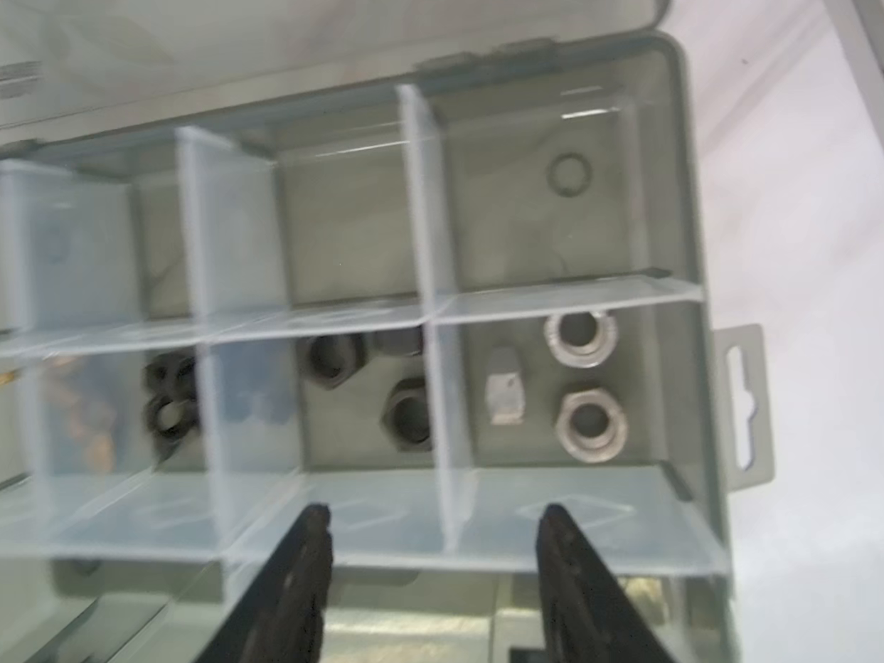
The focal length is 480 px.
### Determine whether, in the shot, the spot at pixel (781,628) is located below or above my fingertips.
below

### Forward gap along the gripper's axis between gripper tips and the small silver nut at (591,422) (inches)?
2.9 in

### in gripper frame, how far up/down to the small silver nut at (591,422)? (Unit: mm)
down by 41 mm

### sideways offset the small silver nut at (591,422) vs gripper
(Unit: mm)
right by 59 mm

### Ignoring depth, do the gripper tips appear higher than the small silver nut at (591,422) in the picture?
no

